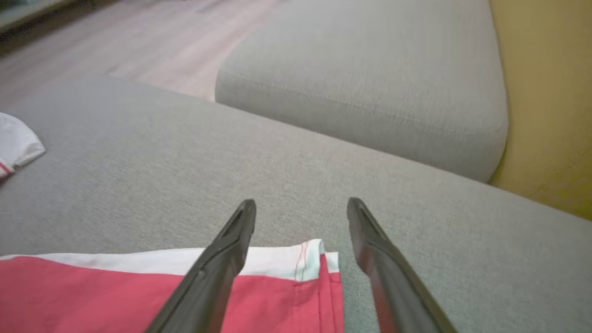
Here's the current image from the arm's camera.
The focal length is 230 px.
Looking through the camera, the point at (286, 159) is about 29.1 cm away.
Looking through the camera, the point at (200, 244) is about 21.3 cm away.
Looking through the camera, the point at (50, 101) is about 37.1 cm away.
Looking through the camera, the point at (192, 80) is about 109.7 cm away.
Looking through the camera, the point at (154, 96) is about 37.0 cm away.
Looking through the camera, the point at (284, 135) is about 31.9 cm away.
